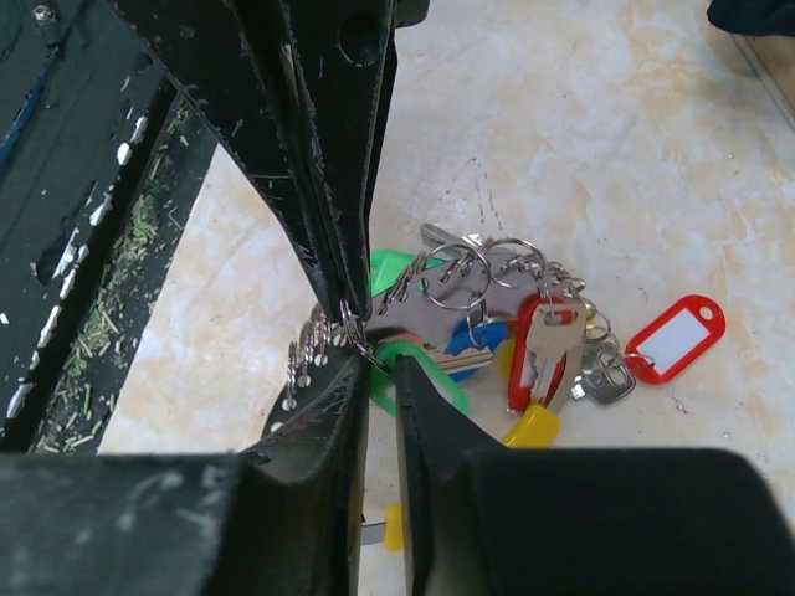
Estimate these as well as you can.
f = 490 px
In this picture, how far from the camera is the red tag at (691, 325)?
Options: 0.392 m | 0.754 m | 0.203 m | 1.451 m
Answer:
0.203 m
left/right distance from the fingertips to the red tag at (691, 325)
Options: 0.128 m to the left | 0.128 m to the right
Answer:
0.128 m to the right
